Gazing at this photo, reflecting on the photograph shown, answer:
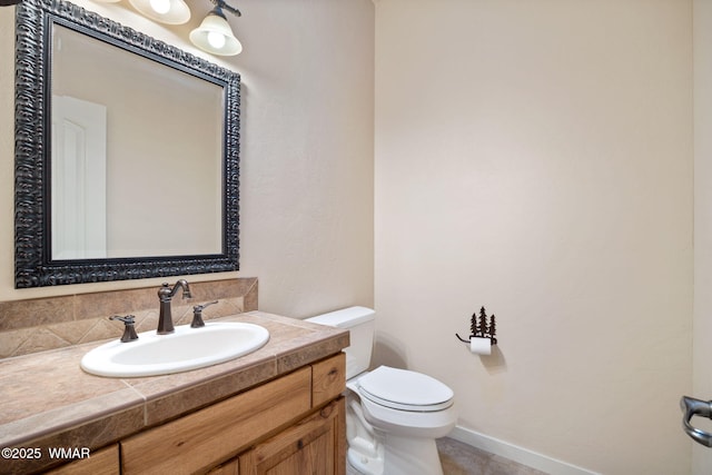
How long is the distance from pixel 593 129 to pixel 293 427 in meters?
1.82

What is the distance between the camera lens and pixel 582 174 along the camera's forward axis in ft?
5.18

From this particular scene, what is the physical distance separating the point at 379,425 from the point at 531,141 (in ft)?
5.27

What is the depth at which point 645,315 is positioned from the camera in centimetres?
145

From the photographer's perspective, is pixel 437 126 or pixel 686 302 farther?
pixel 437 126

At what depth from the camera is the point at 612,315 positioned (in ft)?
4.99

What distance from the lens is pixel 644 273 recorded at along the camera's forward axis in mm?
1452

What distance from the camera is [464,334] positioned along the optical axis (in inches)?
75.4

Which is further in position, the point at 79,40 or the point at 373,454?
the point at 373,454

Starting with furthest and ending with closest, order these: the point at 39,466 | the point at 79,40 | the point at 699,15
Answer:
the point at 699,15 → the point at 79,40 → the point at 39,466

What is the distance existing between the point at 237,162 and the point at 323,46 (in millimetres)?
968

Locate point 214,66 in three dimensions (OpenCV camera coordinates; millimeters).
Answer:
(-585, -706, 1332)

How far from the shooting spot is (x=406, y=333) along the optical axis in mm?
2146

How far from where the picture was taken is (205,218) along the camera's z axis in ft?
4.37

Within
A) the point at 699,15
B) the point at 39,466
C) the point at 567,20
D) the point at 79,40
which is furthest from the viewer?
the point at 567,20

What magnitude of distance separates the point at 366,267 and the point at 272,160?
99 cm

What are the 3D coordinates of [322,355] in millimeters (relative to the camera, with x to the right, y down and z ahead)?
(-109, 378, 1034)

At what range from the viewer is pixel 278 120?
161cm

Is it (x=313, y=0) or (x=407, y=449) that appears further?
(x=313, y=0)

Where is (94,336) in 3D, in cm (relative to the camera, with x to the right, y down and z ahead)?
(-82, 31, 101)

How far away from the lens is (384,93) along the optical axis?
2.26m

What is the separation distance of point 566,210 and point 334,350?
135cm

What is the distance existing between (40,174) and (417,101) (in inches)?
74.3
